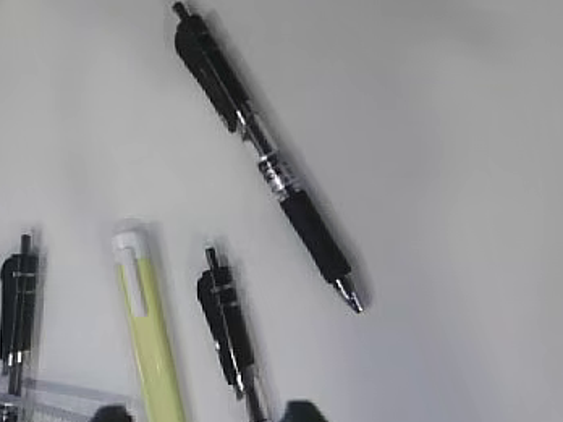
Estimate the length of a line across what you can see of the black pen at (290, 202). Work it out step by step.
Real size ≈ 14.6 cm
Edge pixels: (173, 7), (355, 310)
Size in pixels = √((355 − 173)² + (310 − 7)²) = 353 px
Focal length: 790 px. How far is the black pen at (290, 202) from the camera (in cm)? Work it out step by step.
Depth = focal length × real size ÷ size in pixels = 790 × 14.6 ÷ 353 = 32.7 cm
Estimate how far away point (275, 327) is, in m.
0.330
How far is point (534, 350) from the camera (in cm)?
30.3
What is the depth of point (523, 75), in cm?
30.1
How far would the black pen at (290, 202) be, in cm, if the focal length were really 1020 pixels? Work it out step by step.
Depth = focal length × real size ÷ size in pixels = 1020 × 14.6 ÷ 353 = 42.2 cm
